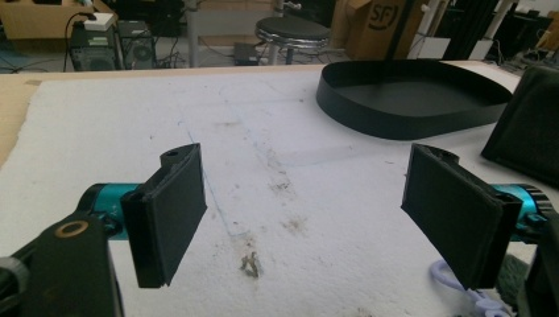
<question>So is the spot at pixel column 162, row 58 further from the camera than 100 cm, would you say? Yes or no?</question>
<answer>yes</answer>
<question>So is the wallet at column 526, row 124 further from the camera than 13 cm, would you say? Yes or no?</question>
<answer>yes</answer>
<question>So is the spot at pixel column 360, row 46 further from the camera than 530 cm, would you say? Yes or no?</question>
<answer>no</answer>
